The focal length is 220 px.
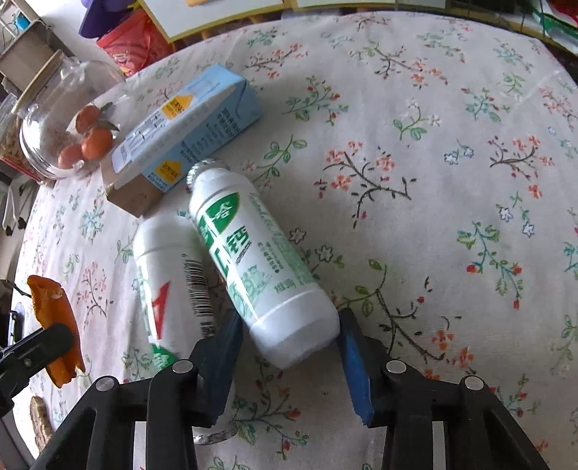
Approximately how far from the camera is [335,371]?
10.6 centimetres

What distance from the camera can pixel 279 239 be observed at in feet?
0.349

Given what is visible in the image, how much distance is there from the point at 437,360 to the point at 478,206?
88 millimetres

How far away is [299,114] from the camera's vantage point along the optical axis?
145mm

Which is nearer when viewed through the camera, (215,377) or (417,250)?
(215,377)

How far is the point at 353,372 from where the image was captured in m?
0.075

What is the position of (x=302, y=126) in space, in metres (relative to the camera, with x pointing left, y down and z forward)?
(-0.009, -0.074, 0.141)

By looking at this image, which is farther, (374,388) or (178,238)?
(178,238)

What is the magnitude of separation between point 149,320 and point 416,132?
0.185m

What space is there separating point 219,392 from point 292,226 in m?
0.091

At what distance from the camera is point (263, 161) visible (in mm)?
142

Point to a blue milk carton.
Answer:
(184,134)

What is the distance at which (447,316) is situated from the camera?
98mm

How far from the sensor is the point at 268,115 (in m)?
0.154

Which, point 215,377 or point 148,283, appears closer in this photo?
point 215,377

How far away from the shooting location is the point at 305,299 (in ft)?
0.293

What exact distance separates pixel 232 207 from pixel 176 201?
0.230 ft

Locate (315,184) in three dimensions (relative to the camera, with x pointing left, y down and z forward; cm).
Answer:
(-1.6, -3.3, 13.3)
